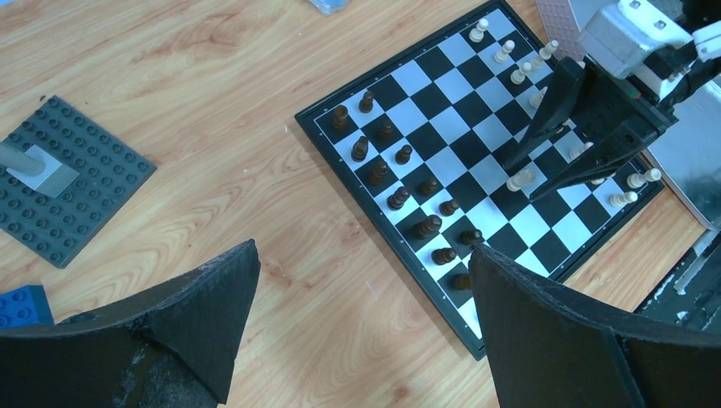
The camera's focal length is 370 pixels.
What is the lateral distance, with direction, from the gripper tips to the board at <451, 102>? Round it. Around 0.10 metres to the right.
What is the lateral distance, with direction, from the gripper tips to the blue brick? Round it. Around 0.30 metres to the left.
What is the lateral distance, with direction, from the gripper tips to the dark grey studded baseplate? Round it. Around 0.30 metres to the left.
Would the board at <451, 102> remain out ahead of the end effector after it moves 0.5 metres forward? no
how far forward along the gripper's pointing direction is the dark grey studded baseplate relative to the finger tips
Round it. Roughly 0.12 metres.
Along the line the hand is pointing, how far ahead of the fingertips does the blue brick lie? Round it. 0.06 metres from the fingertips.
